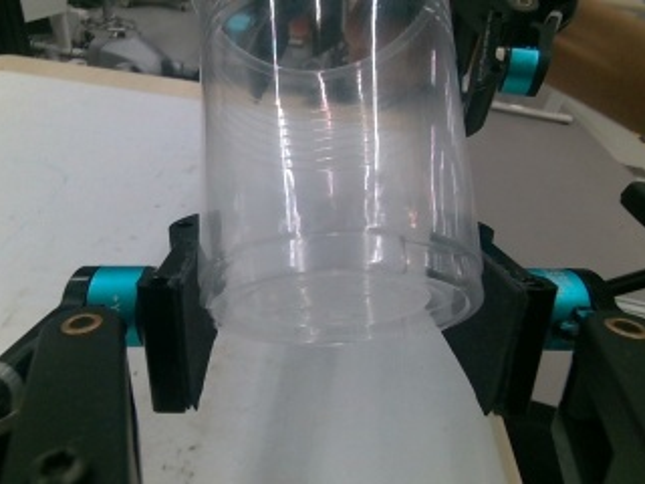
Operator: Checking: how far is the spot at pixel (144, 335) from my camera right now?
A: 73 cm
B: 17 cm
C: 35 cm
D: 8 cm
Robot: D
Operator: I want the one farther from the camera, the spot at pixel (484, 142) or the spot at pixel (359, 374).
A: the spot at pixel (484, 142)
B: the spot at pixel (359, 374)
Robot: A
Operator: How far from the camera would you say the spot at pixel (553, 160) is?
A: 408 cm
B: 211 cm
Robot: B
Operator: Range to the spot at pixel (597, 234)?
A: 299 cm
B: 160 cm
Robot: B
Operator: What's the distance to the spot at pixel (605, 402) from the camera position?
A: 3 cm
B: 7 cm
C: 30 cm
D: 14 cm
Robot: B
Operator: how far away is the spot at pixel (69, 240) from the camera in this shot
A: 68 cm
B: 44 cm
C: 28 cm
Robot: C
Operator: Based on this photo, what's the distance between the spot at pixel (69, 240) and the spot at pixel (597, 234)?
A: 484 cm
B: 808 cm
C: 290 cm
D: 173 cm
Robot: D
